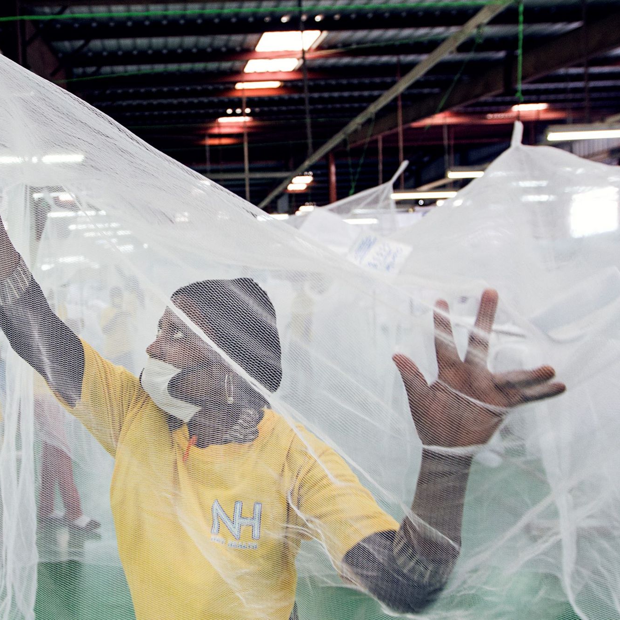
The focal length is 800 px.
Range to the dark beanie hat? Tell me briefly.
Maybe 141 cm.

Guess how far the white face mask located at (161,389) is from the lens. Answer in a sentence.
It's about 140 cm away.

